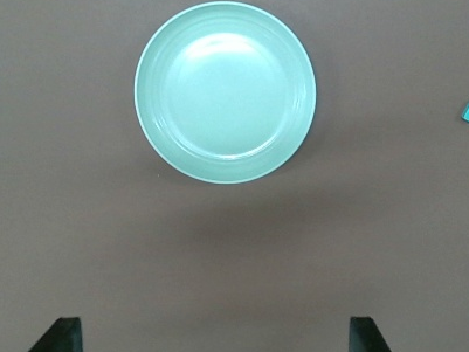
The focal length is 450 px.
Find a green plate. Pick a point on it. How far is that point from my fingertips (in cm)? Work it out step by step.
Where the fingertips would meet: at (217, 327), depth ≈ 16.4 cm
Green plate: at (225, 80), depth ≈ 50.3 cm
Ahead = object depth - fingertip depth = 50.3 - 16.4 = 33.9 cm
Right of the fingertips ≈ -1.2 cm
Down from the fingertips ≈ -14.6 cm
Distance = √(ahead² + right² + down²) = √(33.9² + (-1.2)² + (-14.6)²) = 36.9 cm
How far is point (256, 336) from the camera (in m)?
0.580
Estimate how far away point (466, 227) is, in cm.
54.5
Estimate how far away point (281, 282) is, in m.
0.563
